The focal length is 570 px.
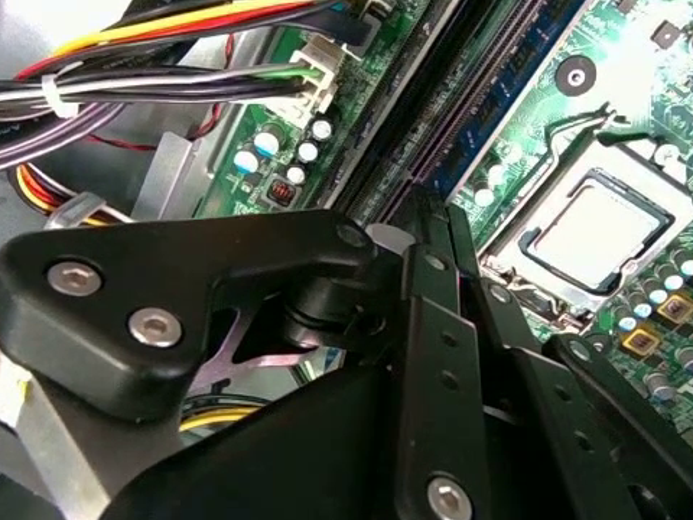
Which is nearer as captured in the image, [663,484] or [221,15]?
[663,484]

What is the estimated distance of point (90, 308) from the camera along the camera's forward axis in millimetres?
75

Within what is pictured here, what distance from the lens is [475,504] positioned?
6.5cm

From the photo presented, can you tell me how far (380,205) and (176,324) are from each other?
121 mm

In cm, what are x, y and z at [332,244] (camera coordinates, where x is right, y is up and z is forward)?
(-0.3, 0.3, 11.4)

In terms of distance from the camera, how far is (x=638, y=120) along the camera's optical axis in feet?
0.551

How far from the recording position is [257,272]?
98 mm

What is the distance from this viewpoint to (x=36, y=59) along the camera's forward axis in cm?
20.4

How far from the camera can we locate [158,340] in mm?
75

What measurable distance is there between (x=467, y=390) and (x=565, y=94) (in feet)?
0.388

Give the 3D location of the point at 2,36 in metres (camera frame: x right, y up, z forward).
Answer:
(-0.117, 0.076, 0.201)

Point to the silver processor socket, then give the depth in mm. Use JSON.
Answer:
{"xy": [596, 231], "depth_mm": 184}

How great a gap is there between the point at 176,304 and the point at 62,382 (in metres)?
0.017

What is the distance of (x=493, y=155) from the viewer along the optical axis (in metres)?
0.180

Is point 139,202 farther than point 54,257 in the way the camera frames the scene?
Yes

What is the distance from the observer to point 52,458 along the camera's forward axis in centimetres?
7.4

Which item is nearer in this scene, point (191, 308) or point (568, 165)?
point (191, 308)

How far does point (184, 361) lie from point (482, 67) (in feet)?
0.416
